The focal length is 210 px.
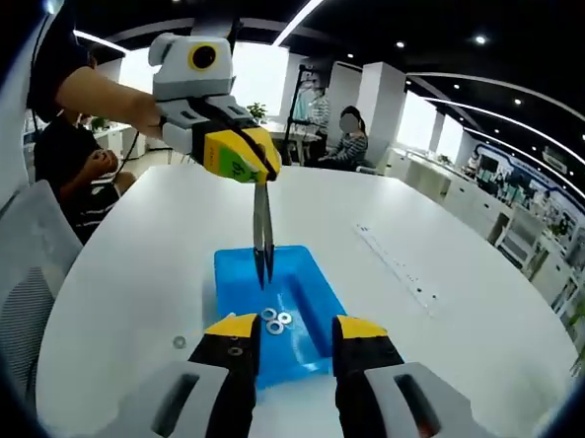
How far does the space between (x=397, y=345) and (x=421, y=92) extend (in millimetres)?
5922

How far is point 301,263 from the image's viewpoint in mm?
281

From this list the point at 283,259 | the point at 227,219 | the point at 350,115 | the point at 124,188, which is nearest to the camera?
the point at 283,259

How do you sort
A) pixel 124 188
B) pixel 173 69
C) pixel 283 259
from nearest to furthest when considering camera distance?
pixel 173 69, pixel 283 259, pixel 124 188

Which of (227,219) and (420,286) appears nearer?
(420,286)

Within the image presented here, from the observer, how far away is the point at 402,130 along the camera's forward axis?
171.15 inches

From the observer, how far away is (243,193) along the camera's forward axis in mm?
529

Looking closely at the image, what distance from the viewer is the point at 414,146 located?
463.3cm

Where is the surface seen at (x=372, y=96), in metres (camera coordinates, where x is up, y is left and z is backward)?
(2.503, -1.597, -3.469)

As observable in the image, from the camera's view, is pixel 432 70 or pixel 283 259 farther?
pixel 432 70

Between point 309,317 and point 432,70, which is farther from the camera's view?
point 432,70

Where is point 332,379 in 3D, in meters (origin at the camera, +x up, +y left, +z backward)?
(-0.166, -0.041, -0.166)

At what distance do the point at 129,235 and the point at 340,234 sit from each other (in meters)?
0.42

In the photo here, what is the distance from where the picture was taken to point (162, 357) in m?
0.15

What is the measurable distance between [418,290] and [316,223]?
254 mm

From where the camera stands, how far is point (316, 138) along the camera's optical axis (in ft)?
7.44

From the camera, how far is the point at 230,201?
0.48 m

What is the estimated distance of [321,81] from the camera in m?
1.57

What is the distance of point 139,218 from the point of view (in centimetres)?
35.3

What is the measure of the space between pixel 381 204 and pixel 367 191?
0.343 ft

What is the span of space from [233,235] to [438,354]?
38.6 centimetres

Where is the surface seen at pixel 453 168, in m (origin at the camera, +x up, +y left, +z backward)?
(1.293, -3.980, -3.934)

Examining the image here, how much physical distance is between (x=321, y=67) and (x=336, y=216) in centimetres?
170.6
